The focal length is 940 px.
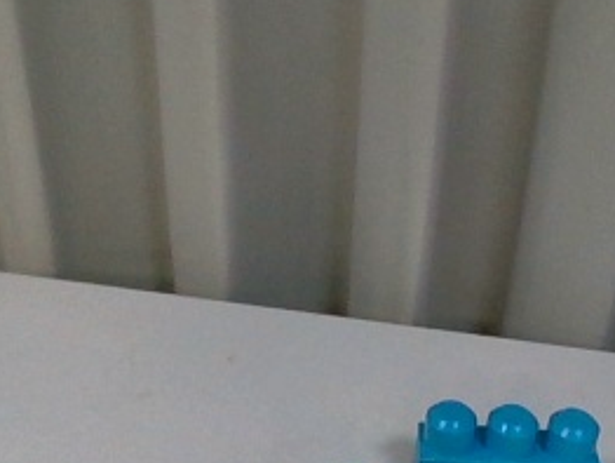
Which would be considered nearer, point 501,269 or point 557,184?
point 557,184

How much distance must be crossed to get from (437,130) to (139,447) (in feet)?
0.929

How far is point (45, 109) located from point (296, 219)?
7.73 inches

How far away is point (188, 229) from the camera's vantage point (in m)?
0.709

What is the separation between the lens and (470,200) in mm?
682

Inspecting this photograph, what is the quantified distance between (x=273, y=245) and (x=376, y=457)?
0.766 feet

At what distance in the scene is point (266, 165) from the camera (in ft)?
2.279

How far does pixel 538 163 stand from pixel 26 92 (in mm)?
358

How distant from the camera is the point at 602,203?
63.0cm

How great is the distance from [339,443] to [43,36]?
13.82 inches

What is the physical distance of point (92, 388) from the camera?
592 millimetres

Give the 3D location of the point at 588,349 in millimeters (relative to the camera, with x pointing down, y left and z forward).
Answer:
(86, -208, 678)

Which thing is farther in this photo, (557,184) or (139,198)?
(139,198)

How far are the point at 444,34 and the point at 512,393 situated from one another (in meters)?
0.234

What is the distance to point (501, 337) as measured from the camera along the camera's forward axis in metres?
0.720

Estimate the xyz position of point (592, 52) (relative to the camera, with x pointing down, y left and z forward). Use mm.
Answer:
(-111, -180, 597)

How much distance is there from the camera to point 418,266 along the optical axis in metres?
0.680

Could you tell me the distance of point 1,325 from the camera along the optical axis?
0.659 m

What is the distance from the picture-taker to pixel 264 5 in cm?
64.4

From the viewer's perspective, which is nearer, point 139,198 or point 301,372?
point 301,372

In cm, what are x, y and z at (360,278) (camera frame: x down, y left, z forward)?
(3.6, -4.0, 71.2)
